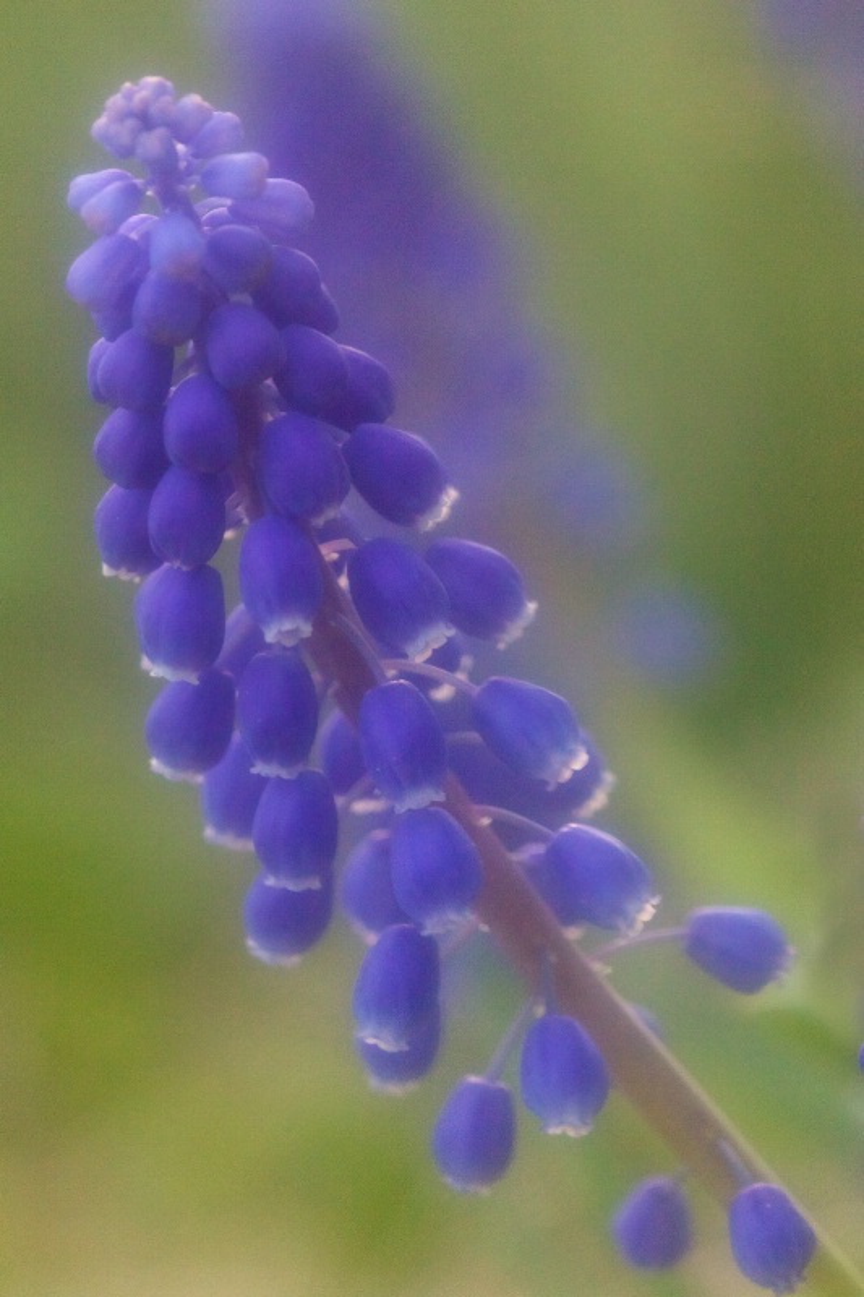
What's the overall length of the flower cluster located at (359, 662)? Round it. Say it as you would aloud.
Two inches
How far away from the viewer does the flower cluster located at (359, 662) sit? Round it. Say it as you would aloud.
Three inches
